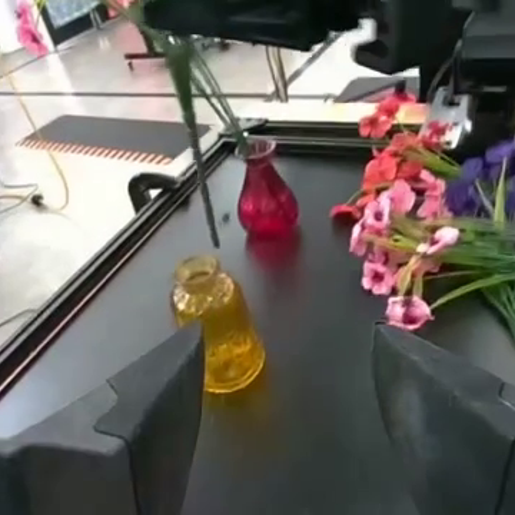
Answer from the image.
How far does the hand have to reach forward to get level with the red vase at (x=266, y=200) (mm)?
approximately 393 millimeters
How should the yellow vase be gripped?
Gently around its body, without squeezing hard.
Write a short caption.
A robot workspace with glass vases and artificial-looking flowers on a dark table.
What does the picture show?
A gripper's two dark fingers face a black table holding a yellow glass vase, a red glass vase with stems in it, and a pile of pink, red and purple flowers.
